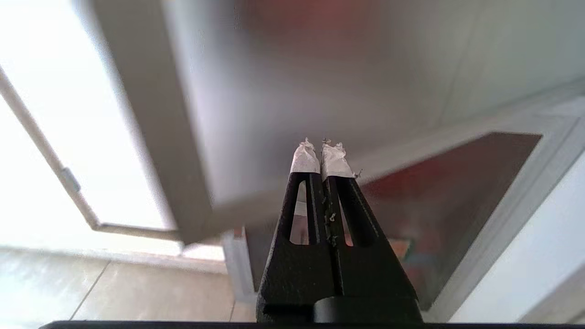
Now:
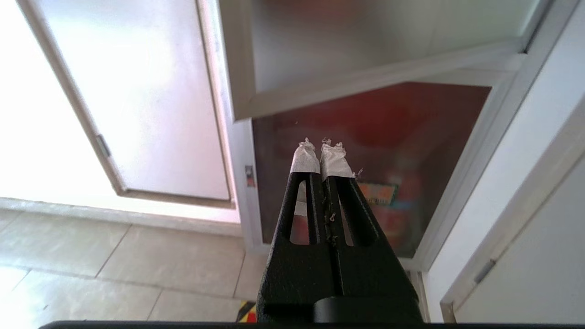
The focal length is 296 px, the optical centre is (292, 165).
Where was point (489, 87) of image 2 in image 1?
[539, 136]
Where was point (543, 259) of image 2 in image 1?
out of view
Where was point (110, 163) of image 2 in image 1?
[81, 197]
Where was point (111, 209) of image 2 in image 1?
[86, 245]
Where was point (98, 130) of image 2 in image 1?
[63, 164]
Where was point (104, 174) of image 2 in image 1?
[75, 210]
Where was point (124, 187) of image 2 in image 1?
[99, 222]
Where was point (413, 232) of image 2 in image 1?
[429, 286]
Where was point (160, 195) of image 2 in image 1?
[140, 230]
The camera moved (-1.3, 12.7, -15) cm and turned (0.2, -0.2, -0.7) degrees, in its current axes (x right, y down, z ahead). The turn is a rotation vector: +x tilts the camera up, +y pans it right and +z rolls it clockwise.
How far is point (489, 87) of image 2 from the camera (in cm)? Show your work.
Match in image 1: (539, 136)
Lens distortion: small
Without the rotation = (539, 136) rotated by (-0.2, 0.2, 0.7) degrees = (541, 140)
Disparity in y = 140 - 87 = 53 px
Pixels from centre = 140 - 165 = -25 px
Depth = (focal length * move down - pixels from centre * move ahead) / disparity = (296 * 12.7 - (-25) * (-15)) / 53 = (3759.2 - 375) / 53 = 3384.2 / 53 = 63.9 cm
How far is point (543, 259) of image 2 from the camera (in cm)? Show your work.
Match in image 1: out of view, so can't triangulate
Estimated depth ≈ 55.2 cm
